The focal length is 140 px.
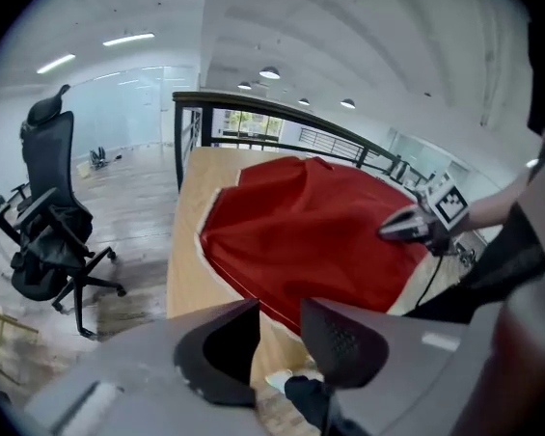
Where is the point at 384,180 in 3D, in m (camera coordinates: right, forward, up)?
(0.977, 1.076, 0.339)

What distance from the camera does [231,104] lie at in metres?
0.646

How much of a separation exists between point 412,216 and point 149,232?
64.20 inches

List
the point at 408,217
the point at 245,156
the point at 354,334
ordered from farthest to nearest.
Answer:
the point at 245,156 → the point at 408,217 → the point at 354,334

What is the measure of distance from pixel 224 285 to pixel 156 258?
1138 millimetres

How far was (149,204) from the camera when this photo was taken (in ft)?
4.510

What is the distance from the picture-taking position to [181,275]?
0.479ft

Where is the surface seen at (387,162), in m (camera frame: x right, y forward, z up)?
(4.029, 4.200, 2.024)

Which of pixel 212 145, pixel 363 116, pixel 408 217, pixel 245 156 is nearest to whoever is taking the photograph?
pixel 408 217

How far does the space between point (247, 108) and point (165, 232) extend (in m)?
1.169

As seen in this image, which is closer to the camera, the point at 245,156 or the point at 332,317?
the point at 332,317

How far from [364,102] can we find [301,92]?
2.845 metres

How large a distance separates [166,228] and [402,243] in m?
1.563

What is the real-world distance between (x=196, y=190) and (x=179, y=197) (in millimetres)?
41

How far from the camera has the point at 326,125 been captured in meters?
0.912

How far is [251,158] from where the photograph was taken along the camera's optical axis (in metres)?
0.572

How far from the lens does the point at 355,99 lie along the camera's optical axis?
14.268ft

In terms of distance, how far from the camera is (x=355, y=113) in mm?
4783

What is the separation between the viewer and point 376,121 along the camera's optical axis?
4.340 meters

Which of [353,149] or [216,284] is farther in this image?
[353,149]

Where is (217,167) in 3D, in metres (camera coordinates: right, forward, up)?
(-0.171, 0.430, 0.159)

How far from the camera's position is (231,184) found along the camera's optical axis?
34.7cm
